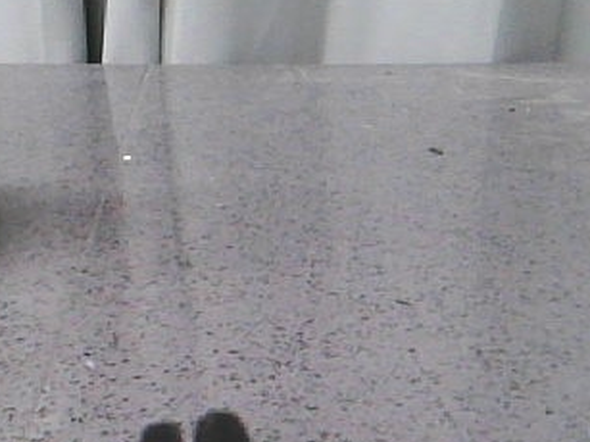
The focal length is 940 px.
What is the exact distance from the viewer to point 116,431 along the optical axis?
0.270 metres

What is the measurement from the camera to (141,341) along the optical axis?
1.040 ft

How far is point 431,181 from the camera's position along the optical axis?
1.533ft

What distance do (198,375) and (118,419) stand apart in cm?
3.4

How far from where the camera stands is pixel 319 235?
40.5cm

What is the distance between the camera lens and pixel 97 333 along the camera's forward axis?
321mm

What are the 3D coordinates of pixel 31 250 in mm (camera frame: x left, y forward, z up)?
(108, 379, -12)

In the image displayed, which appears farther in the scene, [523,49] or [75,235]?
[523,49]

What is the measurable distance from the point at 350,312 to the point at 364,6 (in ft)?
1.347

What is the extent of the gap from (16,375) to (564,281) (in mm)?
207

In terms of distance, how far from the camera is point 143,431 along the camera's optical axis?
0.265 meters

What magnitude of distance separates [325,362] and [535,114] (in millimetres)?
312

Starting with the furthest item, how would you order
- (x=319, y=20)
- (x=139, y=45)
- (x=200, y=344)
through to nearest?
1. (x=319, y=20)
2. (x=139, y=45)
3. (x=200, y=344)

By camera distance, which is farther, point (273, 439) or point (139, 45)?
point (139, 45)

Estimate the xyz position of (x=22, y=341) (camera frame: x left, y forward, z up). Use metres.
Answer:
(0.093, 0.314, -0.041)

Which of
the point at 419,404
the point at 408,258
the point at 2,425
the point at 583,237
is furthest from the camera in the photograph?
the point at 583,237

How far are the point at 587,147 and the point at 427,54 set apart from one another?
205mm

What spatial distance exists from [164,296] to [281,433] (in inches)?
3.61

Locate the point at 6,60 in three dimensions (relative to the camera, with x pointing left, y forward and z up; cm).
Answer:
(20.9, 67.0, 11.7)

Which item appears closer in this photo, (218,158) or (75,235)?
(75,235)

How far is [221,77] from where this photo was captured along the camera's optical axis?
2.090ft

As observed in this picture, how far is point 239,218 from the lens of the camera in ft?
1.376

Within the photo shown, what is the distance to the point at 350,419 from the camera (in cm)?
28.3
